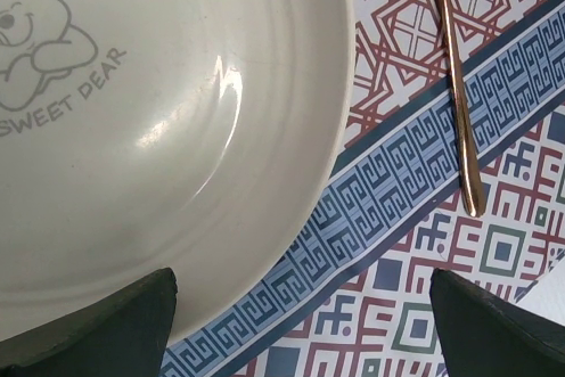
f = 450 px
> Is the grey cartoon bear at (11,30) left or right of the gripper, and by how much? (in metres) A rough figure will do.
0.08m left.
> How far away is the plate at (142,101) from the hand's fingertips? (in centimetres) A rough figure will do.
8cm.
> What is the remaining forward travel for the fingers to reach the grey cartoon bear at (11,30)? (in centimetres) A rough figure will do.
5cm.
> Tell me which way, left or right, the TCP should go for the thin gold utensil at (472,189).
Right.
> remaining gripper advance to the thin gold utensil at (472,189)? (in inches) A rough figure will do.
3in.
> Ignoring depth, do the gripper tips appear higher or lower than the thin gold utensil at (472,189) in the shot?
Lower.
